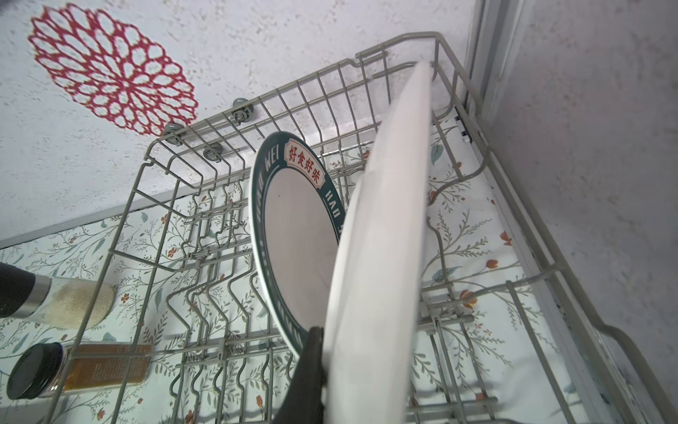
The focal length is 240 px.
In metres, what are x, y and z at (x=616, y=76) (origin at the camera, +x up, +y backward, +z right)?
(0.088, -0.172, 0.203)

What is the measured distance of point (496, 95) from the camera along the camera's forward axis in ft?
1.051

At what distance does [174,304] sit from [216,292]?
0.068m

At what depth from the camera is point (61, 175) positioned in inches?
17.51

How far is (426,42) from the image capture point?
0.299m

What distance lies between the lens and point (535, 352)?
198mm

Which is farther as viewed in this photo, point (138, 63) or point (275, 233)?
point (138, 63)

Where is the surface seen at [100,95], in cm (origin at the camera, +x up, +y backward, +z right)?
(14.4, -33.1, -32.9)

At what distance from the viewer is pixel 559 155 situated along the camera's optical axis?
238 mm

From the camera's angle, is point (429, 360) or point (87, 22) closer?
point (429, 360)

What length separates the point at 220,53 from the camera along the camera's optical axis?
29.8cm

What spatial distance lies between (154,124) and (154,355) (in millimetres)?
313

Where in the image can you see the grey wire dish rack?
(205, 257)

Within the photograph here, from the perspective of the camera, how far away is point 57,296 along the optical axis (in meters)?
0.312

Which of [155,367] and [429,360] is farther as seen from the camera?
[155,367]

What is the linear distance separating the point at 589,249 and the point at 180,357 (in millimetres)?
458

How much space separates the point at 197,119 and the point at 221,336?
0.980 feet

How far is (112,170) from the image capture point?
1.467ft
